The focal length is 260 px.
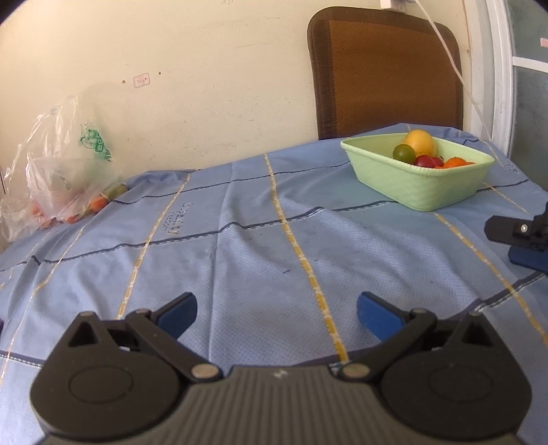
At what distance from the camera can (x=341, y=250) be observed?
20.5 centimetres

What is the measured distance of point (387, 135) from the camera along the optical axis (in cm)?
35.1

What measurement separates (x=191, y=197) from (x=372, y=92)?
382mm

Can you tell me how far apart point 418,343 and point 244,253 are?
0.545 feet

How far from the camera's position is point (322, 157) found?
0.425 metres

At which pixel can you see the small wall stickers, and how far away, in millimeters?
[141, 80], 360 millimeters

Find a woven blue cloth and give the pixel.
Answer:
(260, 240)

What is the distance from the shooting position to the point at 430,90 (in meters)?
0.417

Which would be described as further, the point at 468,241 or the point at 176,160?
the point at 176,160

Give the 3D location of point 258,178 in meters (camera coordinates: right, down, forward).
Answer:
(-0.034, -0.088, 0.391)

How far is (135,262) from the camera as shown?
22.6cm

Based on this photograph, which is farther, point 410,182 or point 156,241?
point 156,241

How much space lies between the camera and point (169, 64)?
1.162 feet

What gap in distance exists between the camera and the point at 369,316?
0.120 m

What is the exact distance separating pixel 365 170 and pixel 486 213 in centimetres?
15.9

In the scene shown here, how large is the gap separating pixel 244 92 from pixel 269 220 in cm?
29.2

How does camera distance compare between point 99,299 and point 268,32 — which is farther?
point 268,32

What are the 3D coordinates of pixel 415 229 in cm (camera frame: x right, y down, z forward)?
(12.4, -0.5, 21.1)

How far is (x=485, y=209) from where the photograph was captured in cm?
22.7

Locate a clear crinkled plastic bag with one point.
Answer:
(58,171)
